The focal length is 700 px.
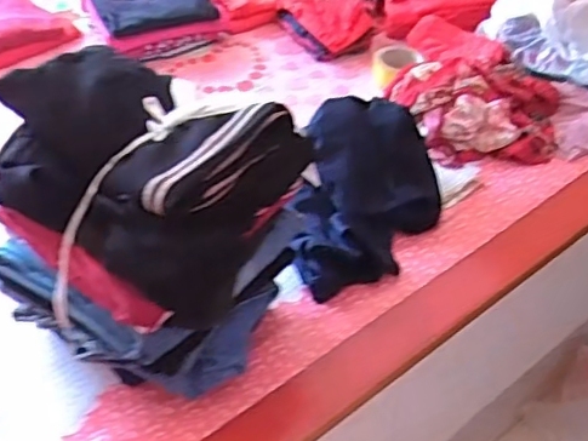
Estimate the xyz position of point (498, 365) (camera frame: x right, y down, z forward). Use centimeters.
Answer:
(35.2, 24.9, 119.7)

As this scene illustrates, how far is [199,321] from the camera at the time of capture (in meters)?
0.66

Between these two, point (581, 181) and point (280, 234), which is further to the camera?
point (581, 181)

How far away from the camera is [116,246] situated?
0.59 metres

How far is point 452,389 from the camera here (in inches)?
43.71

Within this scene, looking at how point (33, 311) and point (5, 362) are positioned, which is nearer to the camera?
point (33, 311)

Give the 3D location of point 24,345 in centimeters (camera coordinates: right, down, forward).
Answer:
(-33.2, 15.5, 86.7)

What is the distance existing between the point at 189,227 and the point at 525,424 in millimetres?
1118

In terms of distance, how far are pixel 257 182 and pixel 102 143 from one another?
153mm

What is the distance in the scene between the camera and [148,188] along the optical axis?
0.60 meters

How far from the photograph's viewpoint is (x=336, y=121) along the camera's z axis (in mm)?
984

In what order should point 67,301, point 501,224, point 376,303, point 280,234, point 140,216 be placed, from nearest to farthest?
point 140,216, point 67,301, point 280,234, point 376,303, point 501,224

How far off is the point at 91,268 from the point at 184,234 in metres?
0.09

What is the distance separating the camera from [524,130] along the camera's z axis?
43.51 inches

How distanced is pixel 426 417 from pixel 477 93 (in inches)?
20.43

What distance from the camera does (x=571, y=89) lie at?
1.20 metres

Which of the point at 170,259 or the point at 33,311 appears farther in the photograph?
the point at 33,311

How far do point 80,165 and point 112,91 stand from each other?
0.08m

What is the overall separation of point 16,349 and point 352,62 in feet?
2.65

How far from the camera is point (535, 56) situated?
122.8 cm

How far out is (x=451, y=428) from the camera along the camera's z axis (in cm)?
120.7

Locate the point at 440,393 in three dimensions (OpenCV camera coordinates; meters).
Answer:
(0.227, 0.267, 1.079)

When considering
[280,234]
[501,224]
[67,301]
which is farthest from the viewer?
[501,224]
